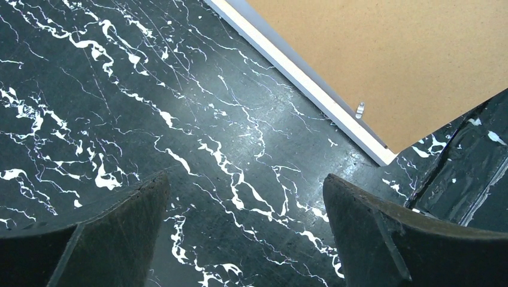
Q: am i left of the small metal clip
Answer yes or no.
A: Yes
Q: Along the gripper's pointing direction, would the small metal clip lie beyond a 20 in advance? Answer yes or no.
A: No
